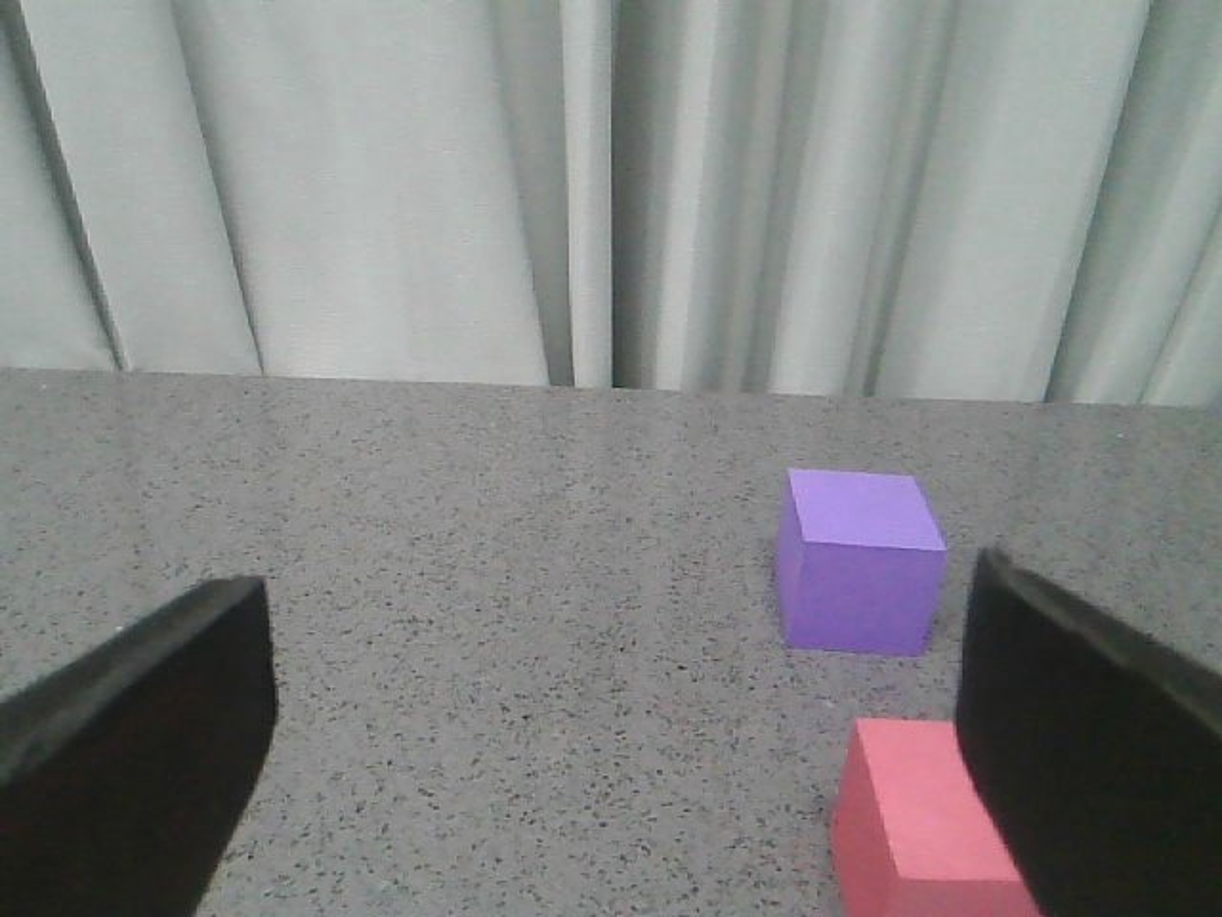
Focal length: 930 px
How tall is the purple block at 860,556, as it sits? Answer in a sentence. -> It's 0.061 metres tall.
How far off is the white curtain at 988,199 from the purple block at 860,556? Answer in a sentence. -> I get 0.316 metres.
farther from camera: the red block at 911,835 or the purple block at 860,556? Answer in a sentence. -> The purple block is farther.
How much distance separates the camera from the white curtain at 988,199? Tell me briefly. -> Roughly 0.604 metres.
